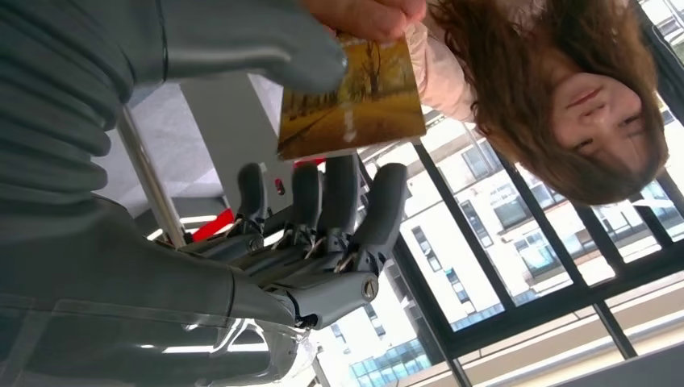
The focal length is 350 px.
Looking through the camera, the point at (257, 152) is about 99 centimetres away.
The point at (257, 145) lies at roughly 99 centimetres from the camera.
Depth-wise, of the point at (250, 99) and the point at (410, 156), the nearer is the point at (250, 99).
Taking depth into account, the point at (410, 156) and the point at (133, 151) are 291 centimetres apart.
